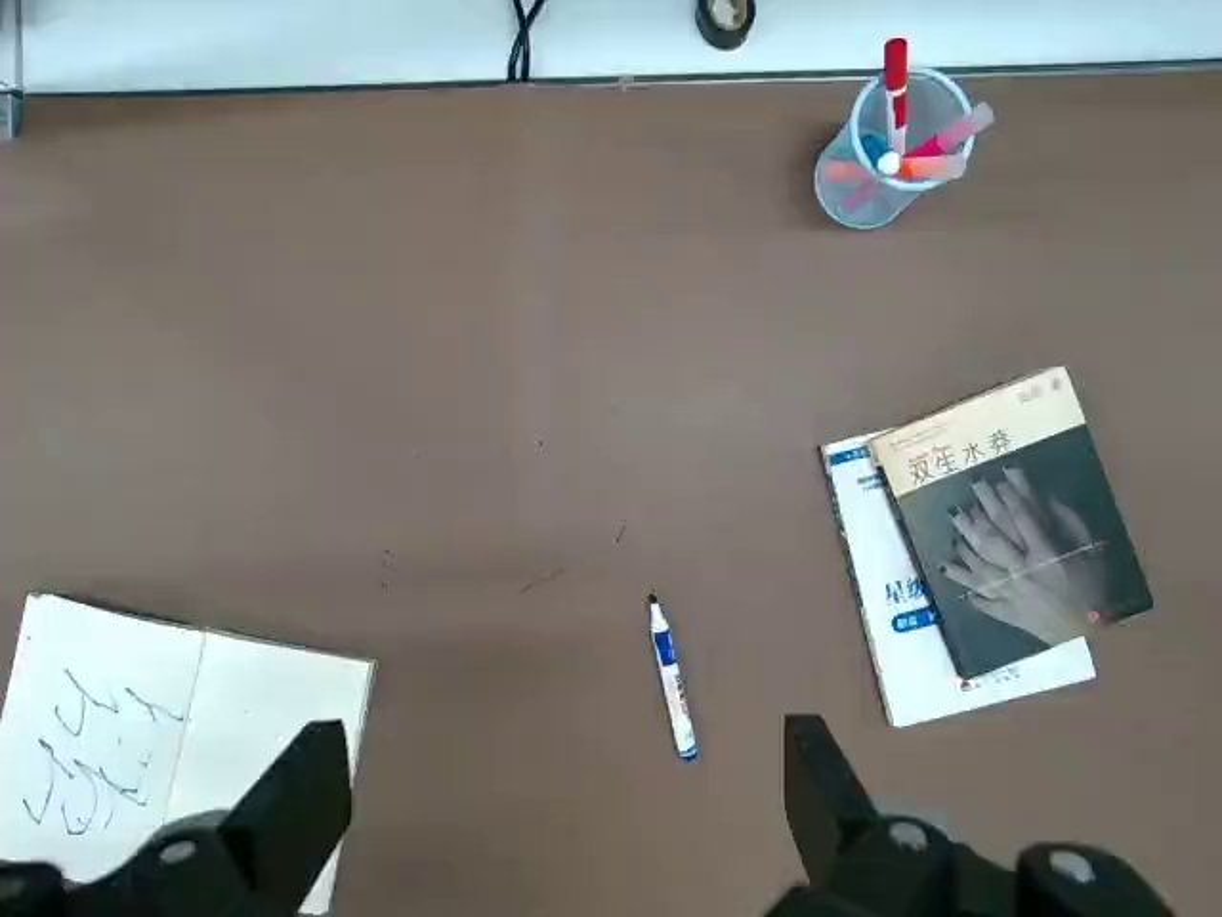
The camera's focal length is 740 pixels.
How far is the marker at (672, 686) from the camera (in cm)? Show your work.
True size ~ 14.0 cm
Endpoints: (651, 594), (690, 762)
Size in pixels = sqrt((690 - 651)**2 + (762 - 594)**2) = 172 px
Distance = focal length * true size / size in pixels = 740 * 14.0 / 172 = 60.2 cm
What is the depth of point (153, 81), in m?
0.619
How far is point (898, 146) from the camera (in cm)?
52.5
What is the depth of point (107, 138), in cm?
61.8
